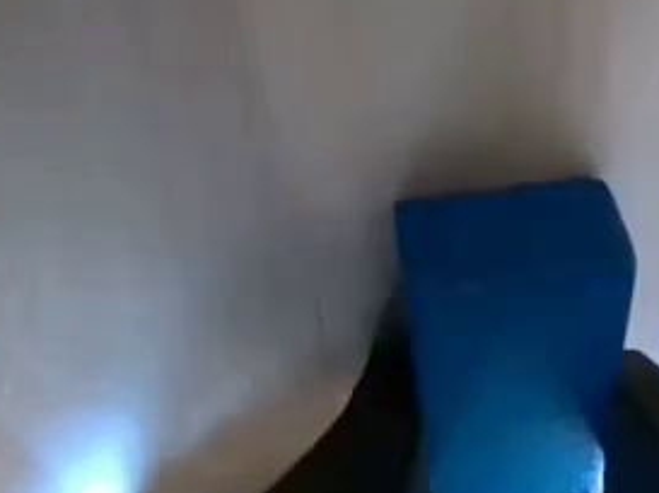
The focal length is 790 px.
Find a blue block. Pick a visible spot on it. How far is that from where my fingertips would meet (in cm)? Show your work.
Where the fingertips would meet: at (504, 400), depth ~ 10.9 cm
Blue block: at (512, 254), depth ~ 7.9 cm
Forward = object depth - fingertip depth = 7.9 - 10.9 = -3.0 cm
Right of the fingertips ~ -0.2 cm
Down from the fingertips ~ -2.0 cm
Straight-line distance = sqrt(forward**2 + right**2 + down**2) = sqrt((-3.0)**2 + (-0.2)**2 + (-2.0)**2) = 3.6 cm
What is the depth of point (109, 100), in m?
0.07
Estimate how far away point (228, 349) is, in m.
0.09
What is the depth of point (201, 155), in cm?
7.4
